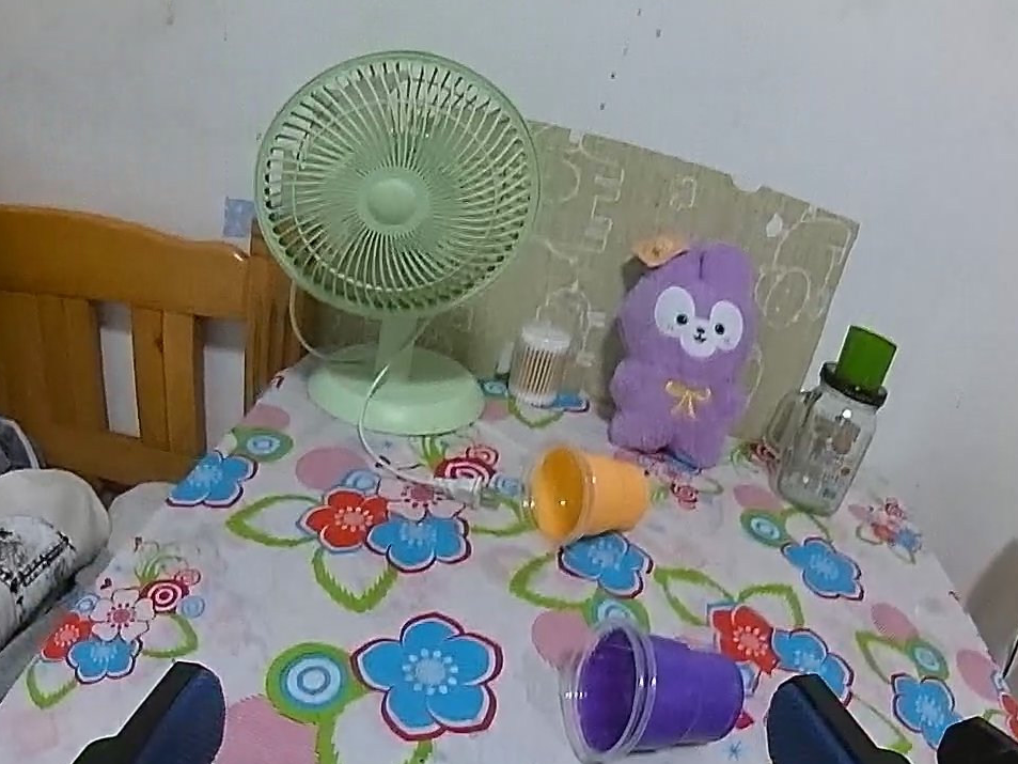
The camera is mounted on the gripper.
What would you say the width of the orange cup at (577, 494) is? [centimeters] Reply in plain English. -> For the orange cup at (577, 494), the width is 6.2 cm.
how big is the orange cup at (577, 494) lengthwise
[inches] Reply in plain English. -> Taking its longest dimension, the orange cup at (577, 494) measures about 3.6 in.
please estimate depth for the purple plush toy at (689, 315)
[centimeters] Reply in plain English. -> Along the camera's viewing axis, the purple plush toy at (689, 315) is 60.4 cm out.
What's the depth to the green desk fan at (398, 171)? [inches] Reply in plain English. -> Measured from the camera, the green desk fan at (398, 171) is 16.9 in away.
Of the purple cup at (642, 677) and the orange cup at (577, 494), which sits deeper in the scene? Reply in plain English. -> Of the purple cup at (642, 677) and the orange cup at (577, 494), the more remote from the camera is the orange cup.
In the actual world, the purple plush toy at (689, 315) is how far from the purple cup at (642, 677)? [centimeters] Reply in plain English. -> Taking depth into account, the purple plush toy at (689, 315) and the purple cup at (642, 677) are 41.5 cm apart.
